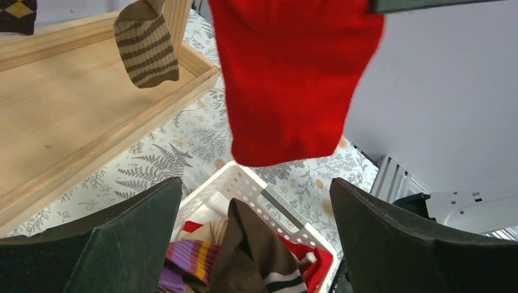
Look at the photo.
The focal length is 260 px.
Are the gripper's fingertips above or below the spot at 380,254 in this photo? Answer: above
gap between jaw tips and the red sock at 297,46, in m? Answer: about 0.075 meters
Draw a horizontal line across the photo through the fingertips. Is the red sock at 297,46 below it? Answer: no
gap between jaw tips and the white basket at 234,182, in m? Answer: about 0.269 meters
